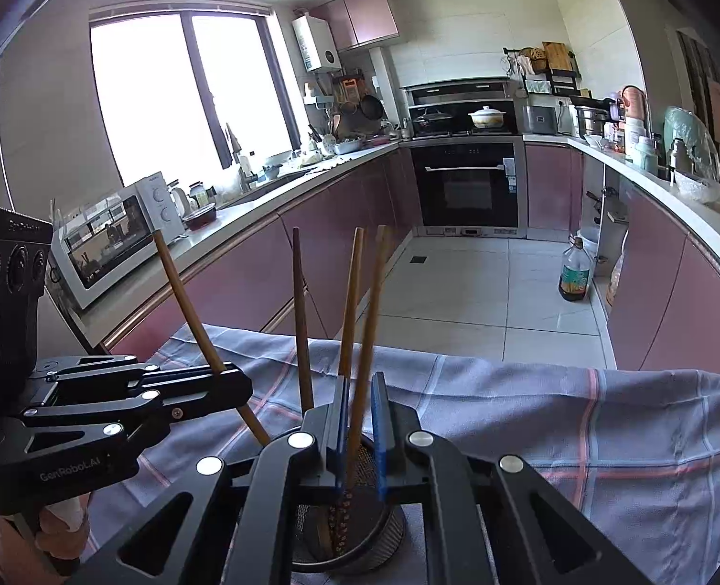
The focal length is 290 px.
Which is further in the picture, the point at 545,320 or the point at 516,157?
the point at 516,157

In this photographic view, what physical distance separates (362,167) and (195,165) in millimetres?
936

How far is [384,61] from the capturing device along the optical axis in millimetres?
1959

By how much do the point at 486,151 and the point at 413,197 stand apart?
0.672m

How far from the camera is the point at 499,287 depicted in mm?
1563

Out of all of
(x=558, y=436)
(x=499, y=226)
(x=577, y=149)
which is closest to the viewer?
(x=558, y=436)

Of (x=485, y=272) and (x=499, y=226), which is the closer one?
(x=485, y=272)

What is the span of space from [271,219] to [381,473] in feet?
3.255

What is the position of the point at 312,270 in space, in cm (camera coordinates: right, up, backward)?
(-19.4, 9.2, -119.5)

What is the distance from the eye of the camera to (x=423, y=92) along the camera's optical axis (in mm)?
2021

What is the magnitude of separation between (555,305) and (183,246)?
1669 mm

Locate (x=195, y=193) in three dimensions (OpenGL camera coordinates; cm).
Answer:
(-78.2, 48.7, -118.9)

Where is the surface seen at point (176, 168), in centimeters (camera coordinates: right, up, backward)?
(-93.8, 65.6, -120.3)

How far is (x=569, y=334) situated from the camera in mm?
1132

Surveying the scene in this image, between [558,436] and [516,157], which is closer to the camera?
[558,436]

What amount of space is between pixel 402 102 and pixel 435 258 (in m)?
1.463

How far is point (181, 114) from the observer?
1157mm

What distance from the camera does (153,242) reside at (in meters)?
0.740

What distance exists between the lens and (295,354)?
1.141 feet

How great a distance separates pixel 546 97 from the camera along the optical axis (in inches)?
62.41

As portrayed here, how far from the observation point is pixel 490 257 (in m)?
1.848

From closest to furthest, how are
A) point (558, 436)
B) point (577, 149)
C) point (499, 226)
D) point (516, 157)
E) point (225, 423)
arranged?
point (558, 436) → point (225, 423) → point (577, 149) → point (516, 157) → point (499, 226)

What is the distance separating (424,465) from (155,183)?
1024 millimetres
